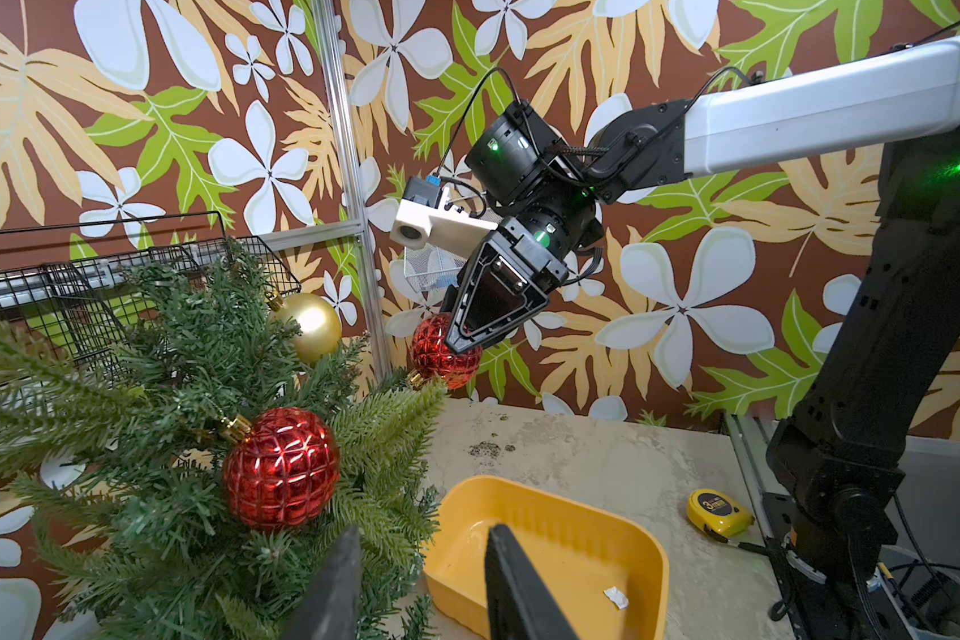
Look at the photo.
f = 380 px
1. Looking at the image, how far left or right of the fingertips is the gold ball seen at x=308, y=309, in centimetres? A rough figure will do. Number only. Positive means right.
-9
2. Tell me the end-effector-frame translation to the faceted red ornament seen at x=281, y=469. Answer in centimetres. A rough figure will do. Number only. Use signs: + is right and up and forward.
(-6, -4, 6)
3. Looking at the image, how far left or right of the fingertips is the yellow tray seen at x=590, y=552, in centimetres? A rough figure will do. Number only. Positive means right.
20
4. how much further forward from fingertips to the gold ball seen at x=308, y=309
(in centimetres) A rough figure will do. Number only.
20
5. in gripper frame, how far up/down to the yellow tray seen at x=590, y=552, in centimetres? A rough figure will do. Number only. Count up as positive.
-33
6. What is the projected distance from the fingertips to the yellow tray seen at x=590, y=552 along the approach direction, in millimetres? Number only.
229
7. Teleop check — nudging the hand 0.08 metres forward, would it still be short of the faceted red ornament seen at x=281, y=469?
No.
